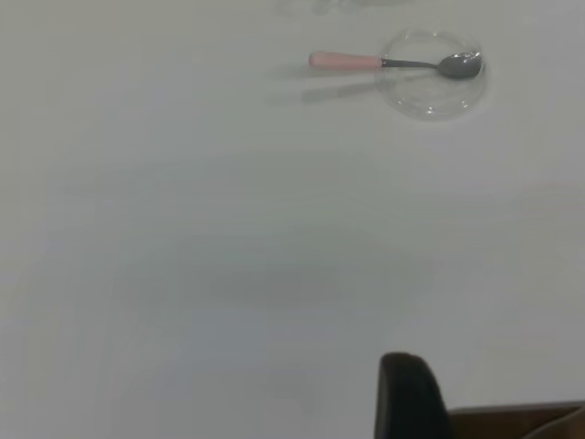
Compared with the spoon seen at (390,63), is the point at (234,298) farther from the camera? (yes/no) no
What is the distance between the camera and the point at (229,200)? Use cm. approx. 52.5 cm
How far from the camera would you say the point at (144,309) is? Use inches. approx. 19.1 in
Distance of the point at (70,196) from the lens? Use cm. approx. 52.7 cm
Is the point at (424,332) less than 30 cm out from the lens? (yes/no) no
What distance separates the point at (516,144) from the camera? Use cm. approx. 54.8 cm
